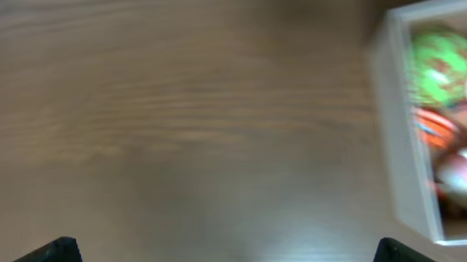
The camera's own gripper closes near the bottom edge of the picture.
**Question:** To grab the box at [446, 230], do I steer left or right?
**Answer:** Right

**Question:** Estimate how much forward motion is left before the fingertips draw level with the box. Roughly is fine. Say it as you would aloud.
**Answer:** One hundred thirty-five millimetres

